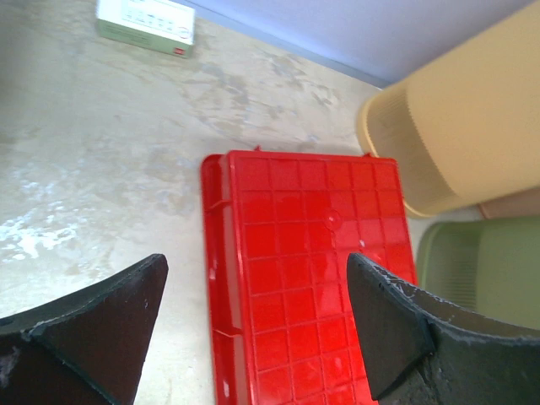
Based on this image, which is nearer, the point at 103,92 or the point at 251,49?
the point at 103,92

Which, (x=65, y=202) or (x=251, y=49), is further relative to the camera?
(x=251, y=49)

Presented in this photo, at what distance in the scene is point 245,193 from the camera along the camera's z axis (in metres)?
0.37

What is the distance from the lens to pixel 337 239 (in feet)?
1.34

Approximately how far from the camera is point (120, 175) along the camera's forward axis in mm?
386

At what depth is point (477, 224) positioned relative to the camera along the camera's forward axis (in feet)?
1.68

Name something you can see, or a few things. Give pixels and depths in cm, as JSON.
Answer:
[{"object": "small white box", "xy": [144, 23], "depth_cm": 40.1}]

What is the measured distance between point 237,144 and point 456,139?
29.2 cm

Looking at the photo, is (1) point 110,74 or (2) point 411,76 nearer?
(1) point 110,74

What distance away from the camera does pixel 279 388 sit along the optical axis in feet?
1.11

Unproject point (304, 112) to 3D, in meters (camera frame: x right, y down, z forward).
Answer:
(0.047, -0.147, 0.520)

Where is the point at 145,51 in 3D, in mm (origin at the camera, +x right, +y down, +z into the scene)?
(-170, -203, 430)

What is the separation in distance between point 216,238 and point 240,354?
0.449 ft

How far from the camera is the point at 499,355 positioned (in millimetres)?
50

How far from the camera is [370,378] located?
11.4cm

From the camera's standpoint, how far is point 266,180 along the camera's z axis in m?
0.38

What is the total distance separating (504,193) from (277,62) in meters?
0.38

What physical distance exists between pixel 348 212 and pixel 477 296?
0.22 metres
